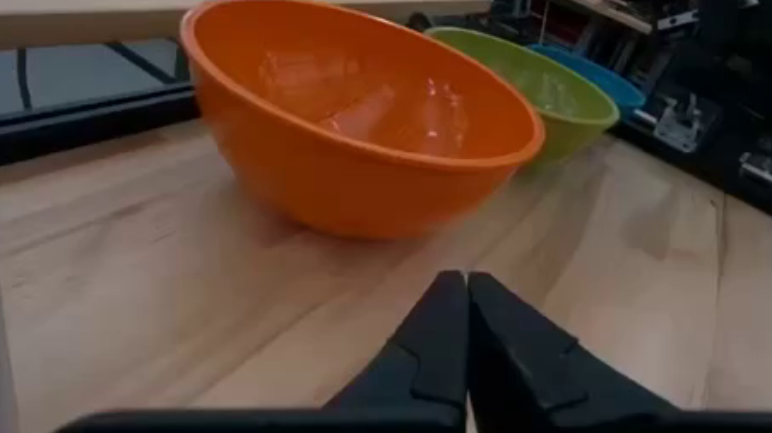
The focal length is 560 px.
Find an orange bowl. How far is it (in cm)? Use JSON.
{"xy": [363, 108], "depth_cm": 40.8}
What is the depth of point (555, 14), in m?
3.389
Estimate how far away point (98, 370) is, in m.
0.219
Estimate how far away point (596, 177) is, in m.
0.580
